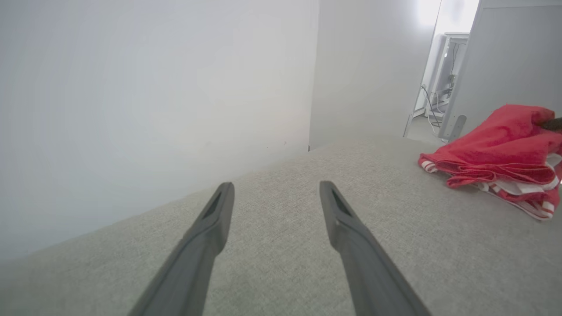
Prompt: What is the distance between the plain white wall at column 131, row 87 and the surface at column 53, row 45, measured point to point, in cm? Number only.
Response: 10.5

Prompt: Measure how far the surface at column 247, row 79 and the surface at column 460, row 284 are from each other. Measure in cm. Number only.
Response: 46.7

Prompt: I want the one farther from the camera, the plain white wall at column 131, row 87 or the surface at column 395, row 193.
Response: plain white wall at column 131, row 87

Prompt: Report the depth value at the surface at column 460, row 284. Measure in cm. Number only.
Response: 16.2

Prompt: If I'm looking through this camera, how far away is the surface at column 247, row 79, in cm? Number only.
Response: 48.2

Prompt: what's the real distance the surface at column 395, row 193 to the surface at column 425, row 230
Measure in cm. Number only.
Response: 6.4

Prompt: Checking: how far is the surface at column 299, row 176 from my camera right now, in cm? Number only.
Response: 31.9

Prompt: Range to the surface at column 53, row 45, in cm? Number only.
Response: 27.0

